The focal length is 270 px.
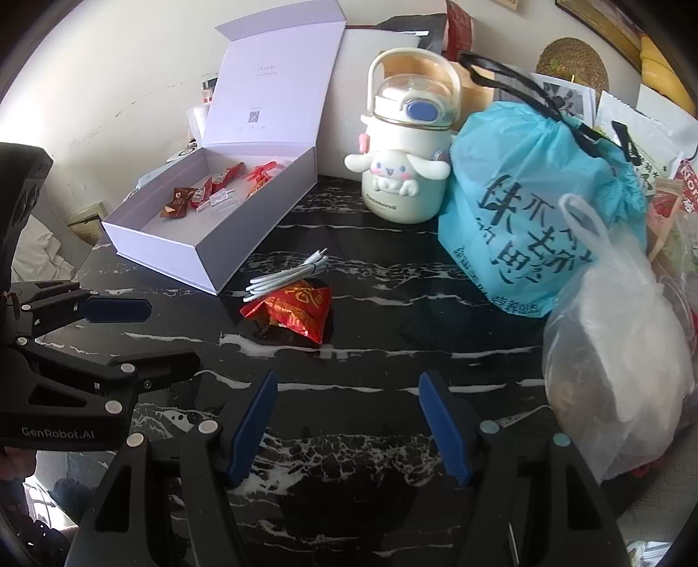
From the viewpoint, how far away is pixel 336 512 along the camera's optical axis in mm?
129

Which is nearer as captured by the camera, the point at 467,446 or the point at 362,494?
the point at 467,446

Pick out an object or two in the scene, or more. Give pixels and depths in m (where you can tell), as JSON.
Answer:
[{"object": "blue plastic bag", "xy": [536, 201], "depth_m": 0.136}, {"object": "cartoon-dog water bottle", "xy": [403, 143]}]

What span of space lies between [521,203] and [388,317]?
0.449 feet

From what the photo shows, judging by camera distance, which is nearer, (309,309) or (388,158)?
(309,309)

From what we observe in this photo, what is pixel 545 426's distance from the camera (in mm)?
147

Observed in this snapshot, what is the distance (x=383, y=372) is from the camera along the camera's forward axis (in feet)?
0.625

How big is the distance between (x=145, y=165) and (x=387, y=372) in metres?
0.859

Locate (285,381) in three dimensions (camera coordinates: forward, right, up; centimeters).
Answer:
(18.5, -4.5, -5.8)

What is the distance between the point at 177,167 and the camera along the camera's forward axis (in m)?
0.327

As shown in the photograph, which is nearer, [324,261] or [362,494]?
[362,494]

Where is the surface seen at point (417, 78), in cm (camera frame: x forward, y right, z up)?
(18.7, 6.8, 21.8)

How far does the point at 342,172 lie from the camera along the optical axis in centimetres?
35.0

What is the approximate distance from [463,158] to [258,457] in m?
0.269

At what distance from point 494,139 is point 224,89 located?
0.428m

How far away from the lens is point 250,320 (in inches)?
8.52

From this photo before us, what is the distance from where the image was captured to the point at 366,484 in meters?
0.141

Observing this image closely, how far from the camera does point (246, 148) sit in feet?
1.125
